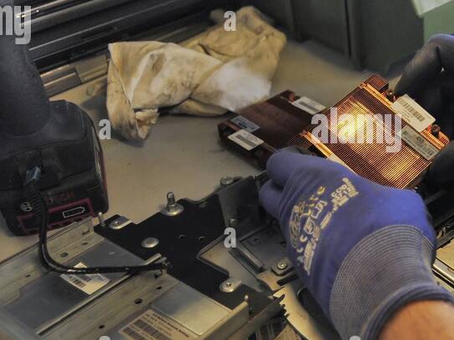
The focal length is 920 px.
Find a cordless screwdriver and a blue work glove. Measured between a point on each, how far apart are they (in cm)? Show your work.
Cordless screwdriver: pixel (27, 122), depth ≈ 69.1 cm
Blue work glove: pixel (353, 245), depth ≈ 59.6 cm
Gap in the image plane ≈ 25.9 cm
Depth gap = 69.1 - 59.6 = 9.5 cm
Total distance = √(gap in the image plane² + depth gap²) = √(25.9² + 9.5²) = 27.6 cm
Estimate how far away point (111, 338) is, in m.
0.580
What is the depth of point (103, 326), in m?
0.589
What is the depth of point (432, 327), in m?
0.557
